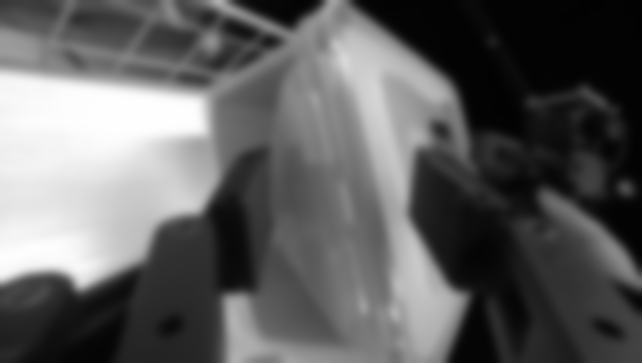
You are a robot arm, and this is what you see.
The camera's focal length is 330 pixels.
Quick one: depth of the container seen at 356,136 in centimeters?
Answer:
10.0 cm
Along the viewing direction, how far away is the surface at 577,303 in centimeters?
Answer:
4.8 cm
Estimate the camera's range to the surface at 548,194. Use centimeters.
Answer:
25.2 cm
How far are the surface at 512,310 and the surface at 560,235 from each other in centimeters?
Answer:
1.8 cm
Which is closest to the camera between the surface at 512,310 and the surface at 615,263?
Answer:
The surface at 512,310
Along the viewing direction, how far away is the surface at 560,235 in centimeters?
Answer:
6.5 cm
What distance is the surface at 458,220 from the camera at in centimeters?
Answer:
7.9 cm
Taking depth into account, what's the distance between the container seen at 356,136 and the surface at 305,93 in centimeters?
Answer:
2.1 cm
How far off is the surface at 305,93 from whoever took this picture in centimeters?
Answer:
10.3 cm
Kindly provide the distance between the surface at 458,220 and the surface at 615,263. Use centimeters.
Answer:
29.6 cm
